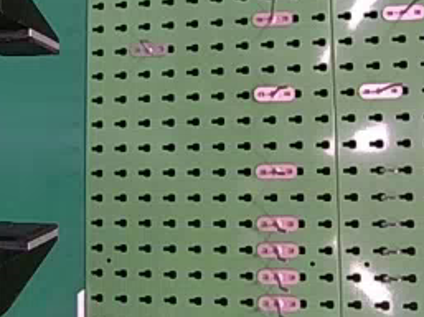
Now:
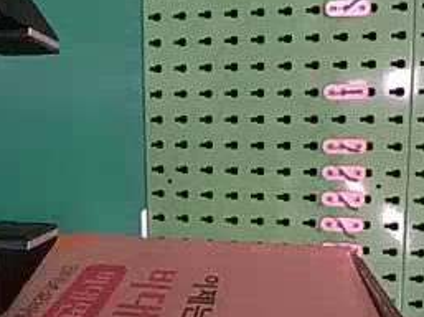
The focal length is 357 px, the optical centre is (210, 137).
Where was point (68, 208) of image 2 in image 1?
hidden
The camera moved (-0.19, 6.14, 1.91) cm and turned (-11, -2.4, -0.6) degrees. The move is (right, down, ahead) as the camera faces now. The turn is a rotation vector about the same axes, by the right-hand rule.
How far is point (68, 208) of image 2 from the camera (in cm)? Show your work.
Match in image 1: hidden, so can't triangulate
Depth by eye ≈ 71.0 cm
